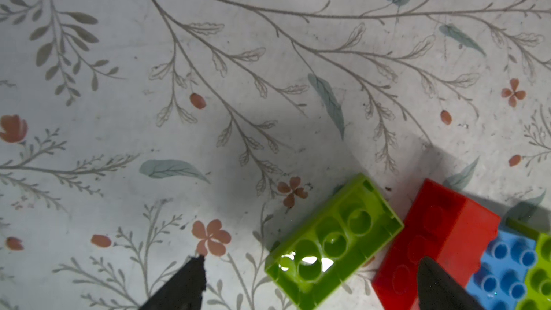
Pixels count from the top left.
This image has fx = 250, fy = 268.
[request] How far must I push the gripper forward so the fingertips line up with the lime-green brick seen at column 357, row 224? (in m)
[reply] The lime-green brick seen at column 357, row 224: 0.026 m.
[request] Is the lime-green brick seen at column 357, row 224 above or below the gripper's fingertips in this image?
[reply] In the image, the lime-green brick seen at column 357, row 224 is above the gripper's fingertips.
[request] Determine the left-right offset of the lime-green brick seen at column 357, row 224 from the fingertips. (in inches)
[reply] Estimate: 0.9 in right.
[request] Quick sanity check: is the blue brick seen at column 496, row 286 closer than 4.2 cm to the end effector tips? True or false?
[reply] false
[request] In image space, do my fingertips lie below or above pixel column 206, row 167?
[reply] In the picture, the fingertips are below pixel column 206, row 167.
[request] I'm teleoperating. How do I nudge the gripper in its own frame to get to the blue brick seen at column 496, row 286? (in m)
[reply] You'd move 0.090 m right, 0.028 m down and 0.012 m forward.
